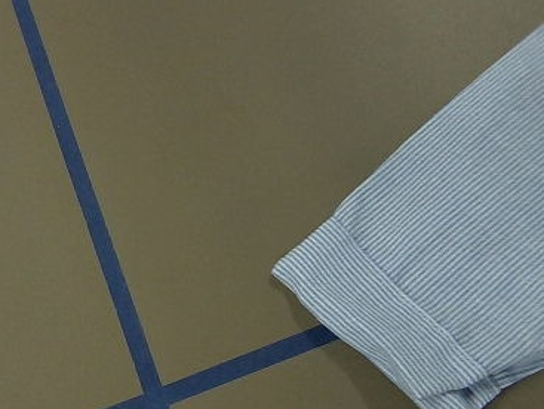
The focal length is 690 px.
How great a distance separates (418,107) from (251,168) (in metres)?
0.092

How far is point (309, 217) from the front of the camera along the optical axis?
1.154 feet

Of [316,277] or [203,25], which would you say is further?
[203,25]

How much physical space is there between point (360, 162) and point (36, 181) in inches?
6.72

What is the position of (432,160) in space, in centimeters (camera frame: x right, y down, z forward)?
(7.9, -2.1, 35.6)

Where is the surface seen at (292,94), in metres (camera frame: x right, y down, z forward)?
(0.011, -0.058, 0.373)

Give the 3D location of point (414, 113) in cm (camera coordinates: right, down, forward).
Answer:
(7.3, -4.7, 36.9)

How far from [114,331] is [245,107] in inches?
5.35

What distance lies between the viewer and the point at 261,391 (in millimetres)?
323

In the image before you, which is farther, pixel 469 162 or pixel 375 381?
pixel 469 162

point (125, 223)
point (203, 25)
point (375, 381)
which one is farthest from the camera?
point (203, 25)

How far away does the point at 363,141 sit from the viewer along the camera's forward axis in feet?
1.195

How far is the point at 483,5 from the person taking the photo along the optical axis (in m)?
0.389

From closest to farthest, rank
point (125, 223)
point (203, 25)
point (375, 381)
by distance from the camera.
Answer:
point (375, 381), point (125, 223), point (203, 25)

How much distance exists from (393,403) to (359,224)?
0.284 feet

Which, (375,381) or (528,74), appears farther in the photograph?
(528,74)

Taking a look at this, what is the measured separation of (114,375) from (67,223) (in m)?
0.084

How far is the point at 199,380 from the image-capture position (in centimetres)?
32.4

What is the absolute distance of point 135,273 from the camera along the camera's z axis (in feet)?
1.123

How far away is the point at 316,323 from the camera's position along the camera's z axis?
1.096ft

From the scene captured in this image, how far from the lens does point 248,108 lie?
0.371m

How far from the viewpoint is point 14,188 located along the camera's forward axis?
0.358 metres

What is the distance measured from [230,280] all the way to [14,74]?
17.1 cm
